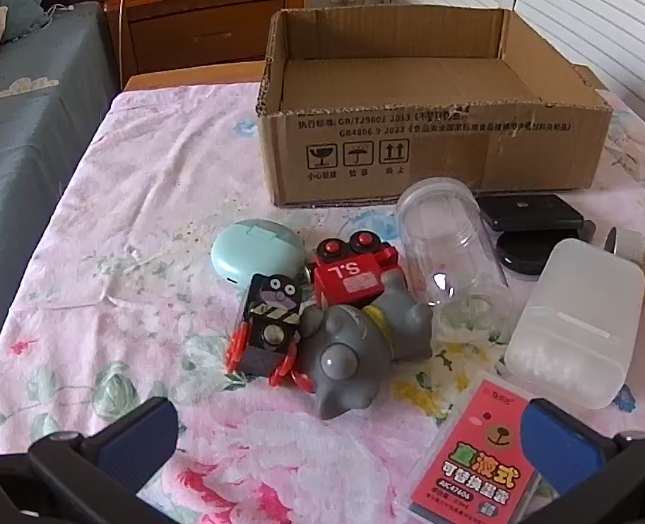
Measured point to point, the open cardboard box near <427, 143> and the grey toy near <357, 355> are 6.7 inches apart.
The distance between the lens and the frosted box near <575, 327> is 9.6 inches.
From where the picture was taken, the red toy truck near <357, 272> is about 11.7 inches away.
